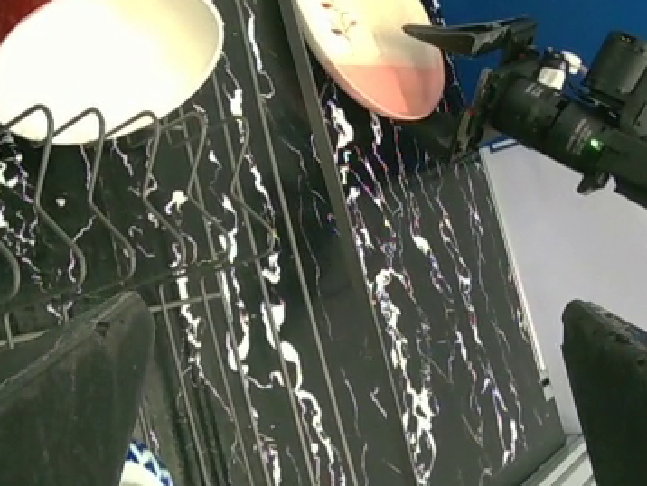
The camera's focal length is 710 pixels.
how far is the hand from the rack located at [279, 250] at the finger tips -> About 37.7 centimeters
